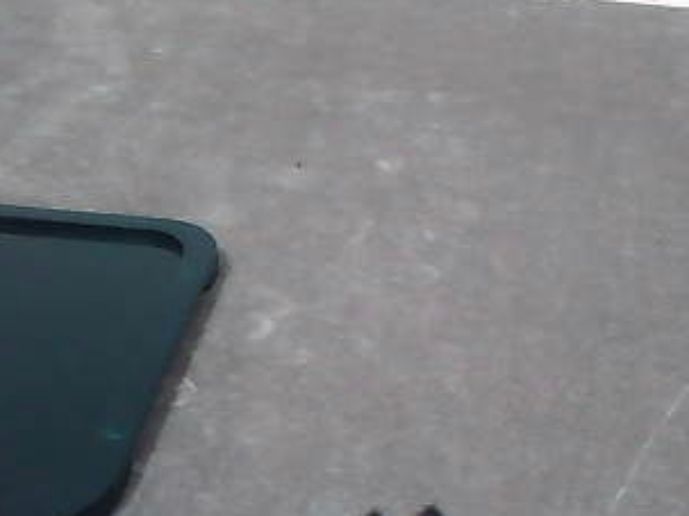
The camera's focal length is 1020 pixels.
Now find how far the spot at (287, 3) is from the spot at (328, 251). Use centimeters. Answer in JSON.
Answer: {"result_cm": 29.4}
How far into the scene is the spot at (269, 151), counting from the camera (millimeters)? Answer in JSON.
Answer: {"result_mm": 474}
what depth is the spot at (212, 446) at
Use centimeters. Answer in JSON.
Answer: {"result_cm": 30.3}
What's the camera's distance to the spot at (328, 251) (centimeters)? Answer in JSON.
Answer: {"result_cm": 40.1}
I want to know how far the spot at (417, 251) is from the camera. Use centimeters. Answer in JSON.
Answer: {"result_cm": 40.4}
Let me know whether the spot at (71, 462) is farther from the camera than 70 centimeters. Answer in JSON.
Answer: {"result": false}
